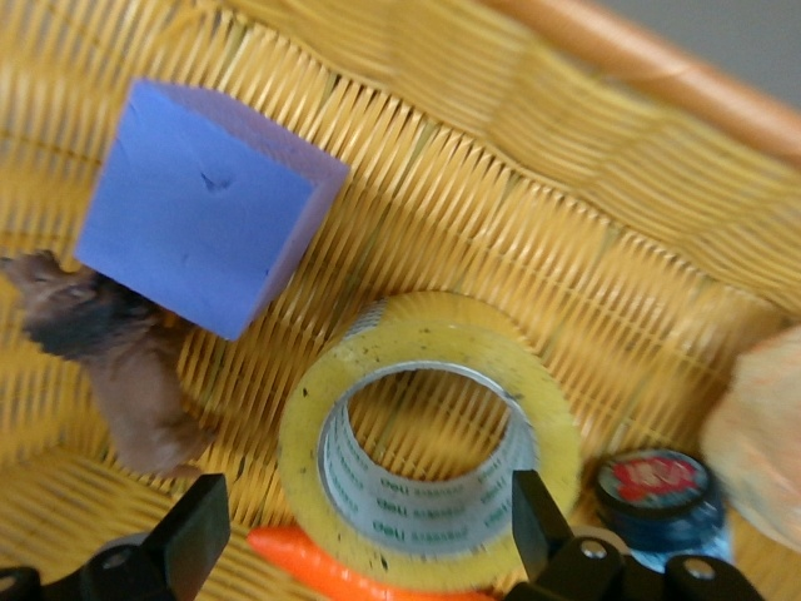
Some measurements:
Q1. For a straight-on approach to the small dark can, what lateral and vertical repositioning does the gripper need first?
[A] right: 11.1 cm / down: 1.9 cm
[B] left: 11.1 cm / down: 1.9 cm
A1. [A] right: 11.1 cm / down: 1.9 cm

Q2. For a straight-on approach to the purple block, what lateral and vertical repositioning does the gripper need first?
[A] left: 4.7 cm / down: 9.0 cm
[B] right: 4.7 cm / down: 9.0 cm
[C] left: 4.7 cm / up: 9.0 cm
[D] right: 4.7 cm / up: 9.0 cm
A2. [C] left: 4.7 cm / up: 9.0 cm

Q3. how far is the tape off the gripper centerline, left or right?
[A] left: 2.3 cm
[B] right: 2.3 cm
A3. [B] right: 2.3 cm

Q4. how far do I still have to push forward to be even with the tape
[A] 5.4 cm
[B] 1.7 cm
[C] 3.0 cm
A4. [A] 5.4 cm

